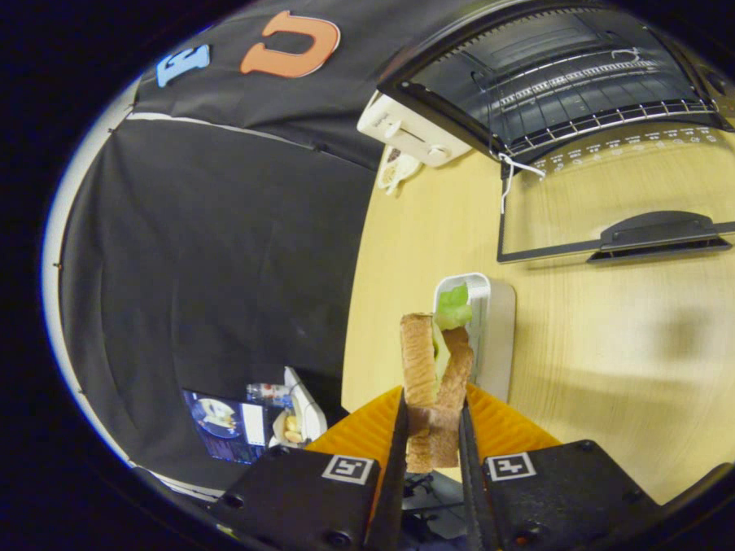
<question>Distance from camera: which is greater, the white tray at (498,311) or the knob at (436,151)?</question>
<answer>Looks like the knob.</answer>
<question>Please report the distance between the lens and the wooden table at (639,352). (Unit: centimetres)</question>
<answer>Depth: 10.2cm.</answer>
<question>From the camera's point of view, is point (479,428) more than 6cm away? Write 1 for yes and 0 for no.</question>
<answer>1</answer>
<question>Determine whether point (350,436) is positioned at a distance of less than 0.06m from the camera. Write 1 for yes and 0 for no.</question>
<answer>0</answer>
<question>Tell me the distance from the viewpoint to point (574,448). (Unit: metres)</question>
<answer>0.045m.</answer>
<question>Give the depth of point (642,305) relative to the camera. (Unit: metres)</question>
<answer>Around 0.110m.</answer>
